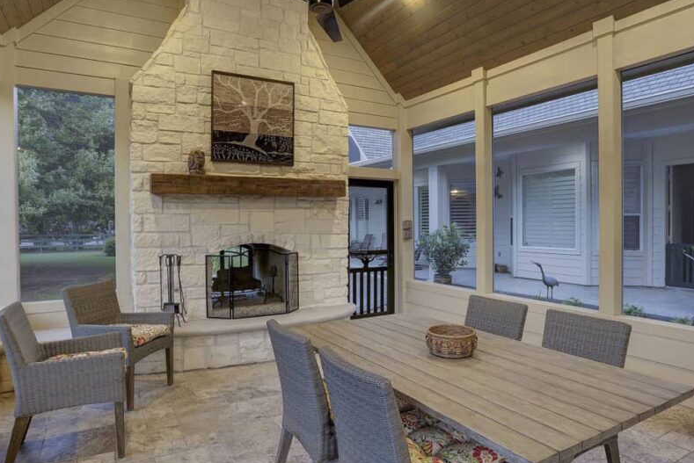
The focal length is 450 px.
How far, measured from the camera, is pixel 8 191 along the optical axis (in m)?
4.18

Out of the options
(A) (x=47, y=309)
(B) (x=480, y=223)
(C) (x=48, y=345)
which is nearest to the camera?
(C) (x=48, y=345)

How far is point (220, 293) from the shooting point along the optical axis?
191 inches

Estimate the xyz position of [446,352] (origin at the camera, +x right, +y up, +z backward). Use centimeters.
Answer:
(49, -60, -224)

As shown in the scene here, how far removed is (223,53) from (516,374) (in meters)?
4.16

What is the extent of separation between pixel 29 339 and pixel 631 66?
489 cm

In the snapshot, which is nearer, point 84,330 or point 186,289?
point 84,330

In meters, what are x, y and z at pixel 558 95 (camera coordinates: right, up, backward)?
(2.14, 1.38, -4.53)

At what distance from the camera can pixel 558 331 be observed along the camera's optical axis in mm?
2600

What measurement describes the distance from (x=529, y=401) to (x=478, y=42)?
4142 millimetres

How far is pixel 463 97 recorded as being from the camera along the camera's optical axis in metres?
5.37

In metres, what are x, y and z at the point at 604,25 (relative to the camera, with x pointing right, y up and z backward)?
(2.20, 1.77, -3.80)

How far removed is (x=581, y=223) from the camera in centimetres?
463

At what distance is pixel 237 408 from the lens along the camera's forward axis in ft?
11.5

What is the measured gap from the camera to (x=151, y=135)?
4358 millimetres

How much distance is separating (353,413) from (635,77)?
3909mm

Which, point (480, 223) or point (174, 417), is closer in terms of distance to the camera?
point (174, 417)

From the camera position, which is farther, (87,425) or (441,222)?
(441,222)

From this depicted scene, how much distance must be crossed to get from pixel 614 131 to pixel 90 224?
4969 mm

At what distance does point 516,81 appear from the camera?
4716 mm

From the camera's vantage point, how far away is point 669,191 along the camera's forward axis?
4.13m

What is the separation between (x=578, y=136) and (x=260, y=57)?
3.47 meters

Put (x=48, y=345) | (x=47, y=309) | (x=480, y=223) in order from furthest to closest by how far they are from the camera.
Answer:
(x=480, y=223) → (x=47, y=309) → (x=48, y=345)
